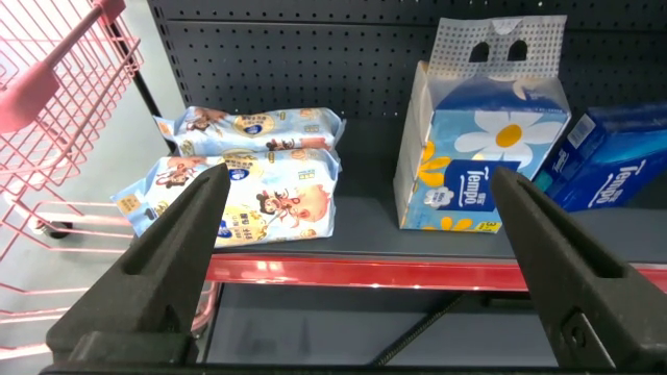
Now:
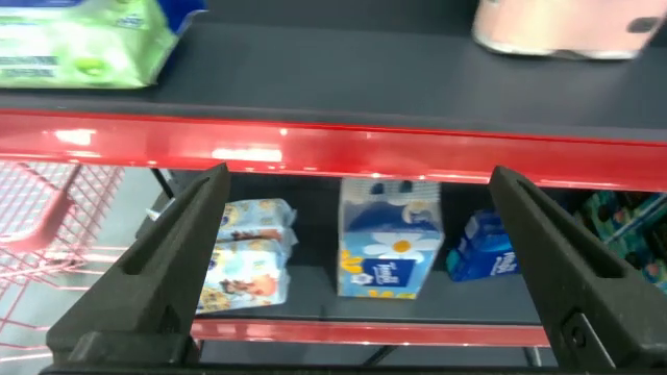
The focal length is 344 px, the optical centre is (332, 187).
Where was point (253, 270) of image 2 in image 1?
[300, 180]
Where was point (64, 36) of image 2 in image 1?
out of view
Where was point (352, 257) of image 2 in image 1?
[437, 158]
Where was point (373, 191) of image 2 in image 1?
[474, 56]
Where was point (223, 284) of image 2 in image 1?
[260, 199]
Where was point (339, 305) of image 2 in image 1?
[400, 241]
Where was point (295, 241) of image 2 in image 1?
[339, 168]
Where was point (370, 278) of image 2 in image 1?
[450, 196]
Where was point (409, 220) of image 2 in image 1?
[523, 96]
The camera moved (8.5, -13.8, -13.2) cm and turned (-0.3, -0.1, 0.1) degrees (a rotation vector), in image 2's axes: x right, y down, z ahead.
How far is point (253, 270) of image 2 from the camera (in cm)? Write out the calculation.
Same point in image 1: (300, 180)
Lens distortion: small
With the camera's turn undone = (300, 180) rotated by (0.3, 0.1, -0.1) degrees = (301, 178)
Shift in y = 178 − 270 = -92 px
Pixels from centre = 178 − 187 = -9 px
Depth = (focal length × move down − pixels from centre × move ahead) ÷ shift = (344 × (-13.8) − (-9) × (-13.2)) ÷ (-92) = (-4747.2 − 118.8) ÷ (-92) = -4866 ÷ (-92) = 52.9 cm
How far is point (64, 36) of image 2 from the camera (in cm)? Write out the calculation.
Same point in image 1: out of view, so can't triangulate
Estimated depth ≈ 23.3 cm
